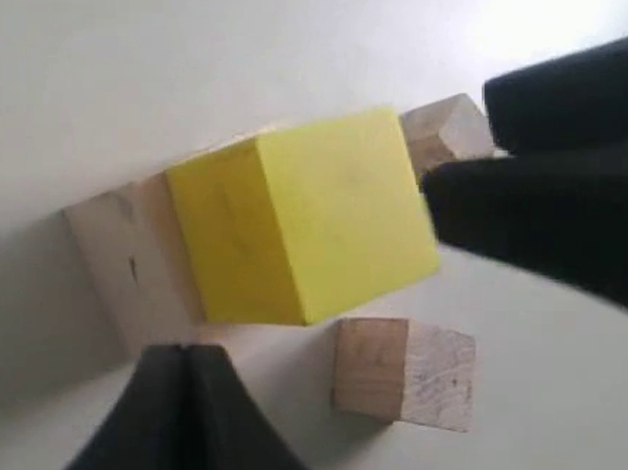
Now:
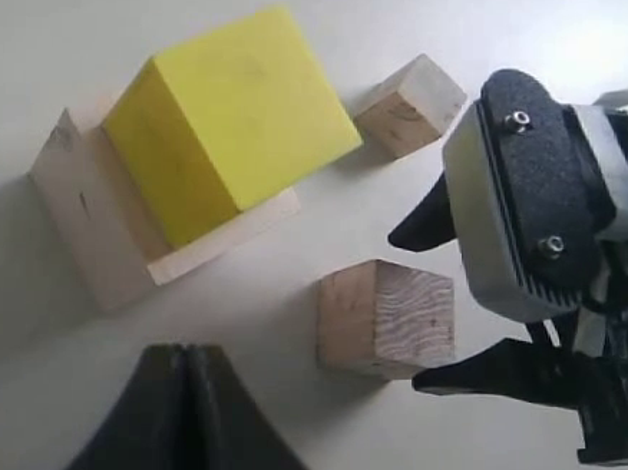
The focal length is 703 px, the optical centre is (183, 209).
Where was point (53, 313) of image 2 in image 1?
[83, 363]
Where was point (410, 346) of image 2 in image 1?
[433, 407]
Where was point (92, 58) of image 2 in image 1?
[131, 78]
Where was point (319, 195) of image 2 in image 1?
hidden
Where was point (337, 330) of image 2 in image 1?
[358, 380]
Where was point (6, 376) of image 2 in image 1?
[35, 431]
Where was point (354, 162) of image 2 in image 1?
hidden
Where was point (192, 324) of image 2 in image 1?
hidden
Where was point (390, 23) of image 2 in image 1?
[426, 44]
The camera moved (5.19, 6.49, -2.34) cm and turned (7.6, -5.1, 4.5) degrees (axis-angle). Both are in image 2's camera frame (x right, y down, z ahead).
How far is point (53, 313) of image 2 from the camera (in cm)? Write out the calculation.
In image 1: (83, 363)
Lens distortion: small
Without the rotation = (83, 363) rotated by (-7.6, 5.1, -4.5) degrees = (160, 468)
Shift in y = 468 − 313 = 155 px
Pixels from centre = 468 − 209 = 259 px
Depth = (focal length × move down − pixels from centre × move ahead) / shift = (703 × 6.49 − 259 × (-2.34)) / 155 = (4562.47 − (-606.06)) / 155 = 5168.53 / 155 = 33.3 cm
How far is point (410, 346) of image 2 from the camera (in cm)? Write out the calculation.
In image 1: (433, 407)
Lens distortion: small
Without the rotation = (433, 407) rotated by (-7.6, 5.1, -4.5) degrees = (540, 497)
Shift in y = 497 − 346 = 151 px
Pixels from centre = 497 − 209 = 288 px
Depth = (focal length × move down − pixels from centre × move ahead) / shift = (703 × 6.49 − 288 × (-2.34)) / 151 = (4562.47 − (-673.92)) / 151 = 5236.39 / 151 = 34.7 cm
